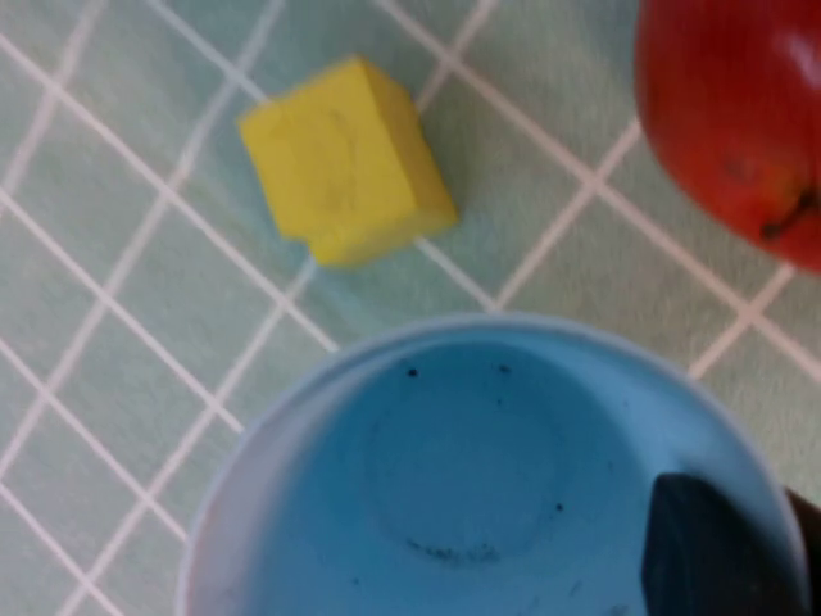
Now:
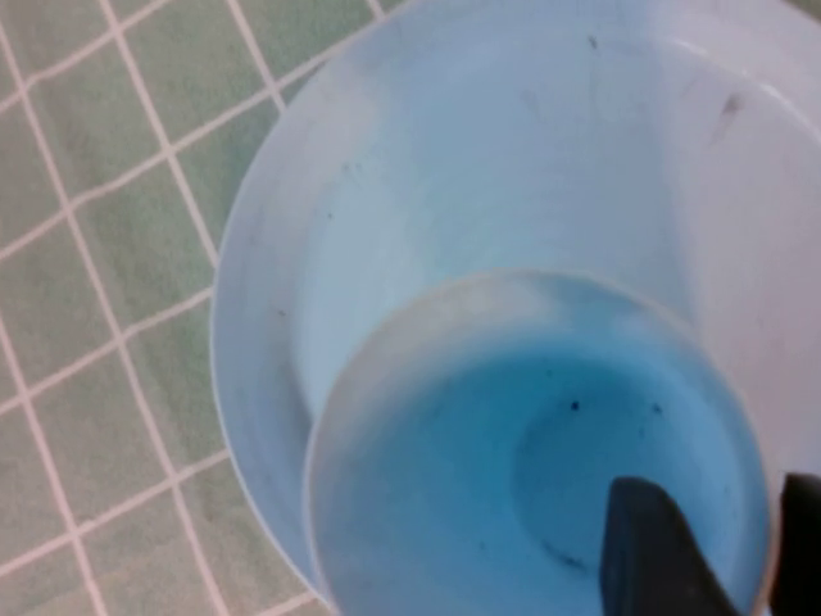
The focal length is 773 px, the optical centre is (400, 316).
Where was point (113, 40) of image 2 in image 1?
out of view
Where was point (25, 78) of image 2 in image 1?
out of view
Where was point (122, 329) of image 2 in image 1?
out of view
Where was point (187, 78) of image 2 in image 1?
out of view
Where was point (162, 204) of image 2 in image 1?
out of view
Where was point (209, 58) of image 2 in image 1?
out of view
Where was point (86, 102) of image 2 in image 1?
out of view
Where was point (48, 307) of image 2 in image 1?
out of view
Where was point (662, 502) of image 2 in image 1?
on the gripper
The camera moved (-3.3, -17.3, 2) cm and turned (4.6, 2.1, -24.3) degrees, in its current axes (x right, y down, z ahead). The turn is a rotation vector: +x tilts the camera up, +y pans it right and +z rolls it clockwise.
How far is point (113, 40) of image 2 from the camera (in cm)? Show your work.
In image 1: out of view, so can't triangulate
Depth by eye ~ 27.3 cm
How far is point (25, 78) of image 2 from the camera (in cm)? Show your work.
In image 1: out of view, so can't triangulate
Depth by eye ~ 28.1 cm
